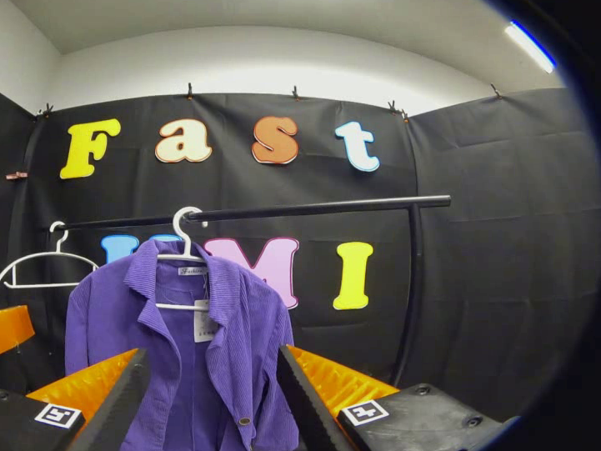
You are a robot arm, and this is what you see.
[INFO] depth separation the rail located at (325, 208) to the spot at (285, 107): 696 mm.
[INFO] farther from lens, the spot at (192, 309) or the spot at (403, 312): The spot at (403, 312).
[INFO] distance from the rail located at (325, 208) to the spot at (77, 86): 1784 mm.
[INFO] depth excess of the spot at (87, 94) over the spot at (57, 193): 299 mm.
